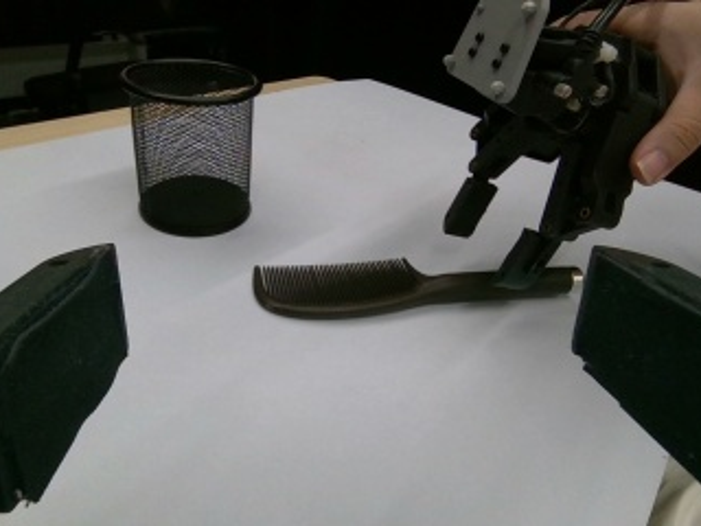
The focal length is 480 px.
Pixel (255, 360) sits 24.9 cm from the camera.
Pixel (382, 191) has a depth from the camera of 43.0 cm.
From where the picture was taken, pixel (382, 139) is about 53.6 cm away.
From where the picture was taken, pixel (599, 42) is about 22.6 cm away.
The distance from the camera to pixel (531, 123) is 27.3 cm.
